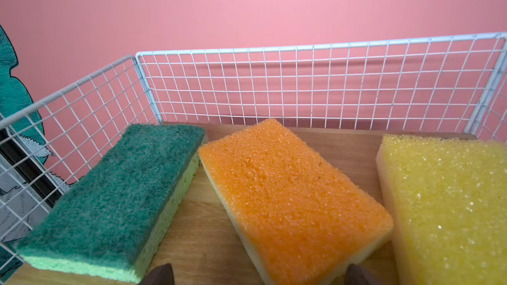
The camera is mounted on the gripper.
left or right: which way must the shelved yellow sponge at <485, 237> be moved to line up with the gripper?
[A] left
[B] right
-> A
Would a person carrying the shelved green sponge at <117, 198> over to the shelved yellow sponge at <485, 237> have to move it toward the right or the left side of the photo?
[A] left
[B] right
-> B
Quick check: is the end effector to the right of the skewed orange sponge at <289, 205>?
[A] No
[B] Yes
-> A
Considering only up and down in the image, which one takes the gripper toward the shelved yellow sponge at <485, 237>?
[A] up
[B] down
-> A
